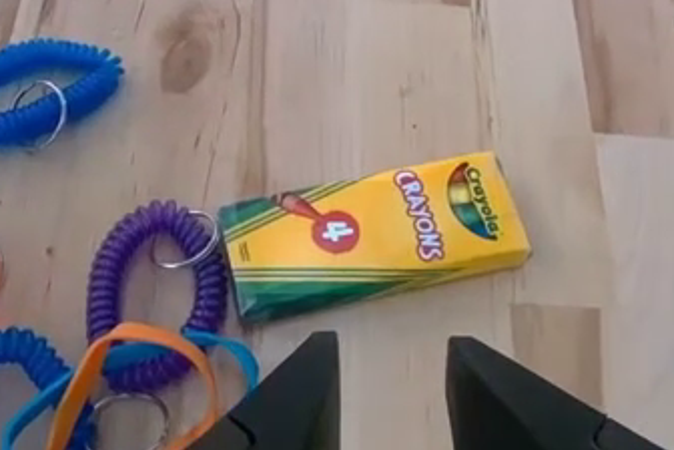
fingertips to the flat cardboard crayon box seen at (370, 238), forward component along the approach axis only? around 10.2 cm
